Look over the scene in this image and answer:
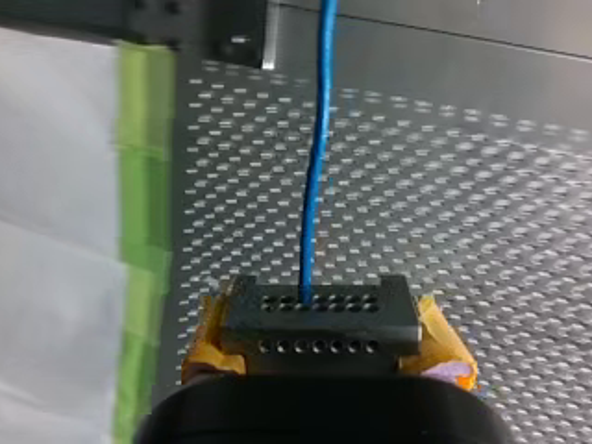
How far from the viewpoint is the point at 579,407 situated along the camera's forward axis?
0.499 meters

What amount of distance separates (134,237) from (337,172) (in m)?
0.218

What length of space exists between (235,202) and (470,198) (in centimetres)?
20.8

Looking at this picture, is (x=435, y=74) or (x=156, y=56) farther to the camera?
(x=156, y=56)

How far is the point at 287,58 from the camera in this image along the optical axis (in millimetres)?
459

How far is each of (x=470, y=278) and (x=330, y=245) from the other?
0.418ft

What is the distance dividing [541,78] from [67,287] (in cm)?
50.0

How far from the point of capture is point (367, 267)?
0.505m

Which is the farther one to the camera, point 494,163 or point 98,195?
point 98,195

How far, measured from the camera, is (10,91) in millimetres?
537

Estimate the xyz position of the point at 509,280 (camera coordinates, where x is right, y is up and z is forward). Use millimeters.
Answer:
(184, -50, 475)

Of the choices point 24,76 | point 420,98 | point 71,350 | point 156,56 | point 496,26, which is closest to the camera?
point 496,26

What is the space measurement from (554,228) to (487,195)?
60 mm

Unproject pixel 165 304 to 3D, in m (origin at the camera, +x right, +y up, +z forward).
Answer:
(-0.134, -0.085, 0.575)

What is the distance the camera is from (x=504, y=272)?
0.475 metres

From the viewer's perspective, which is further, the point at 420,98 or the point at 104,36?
the point at 104,36

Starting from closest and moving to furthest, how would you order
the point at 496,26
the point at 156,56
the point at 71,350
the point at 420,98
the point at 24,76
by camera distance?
1. the point at 496,26
2. the point at 420,98
3. the point at 156,56
4. the point at 24,76
5. the point at 71,350

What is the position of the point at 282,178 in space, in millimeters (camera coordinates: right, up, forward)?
(-12, 39, 496)

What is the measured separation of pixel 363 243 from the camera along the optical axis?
49.8 centimetres

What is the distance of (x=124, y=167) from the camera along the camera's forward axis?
53.1 centimetres

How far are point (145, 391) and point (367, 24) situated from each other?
1.477 ft

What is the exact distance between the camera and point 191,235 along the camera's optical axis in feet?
1.769

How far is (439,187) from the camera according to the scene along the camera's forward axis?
46.4 cm
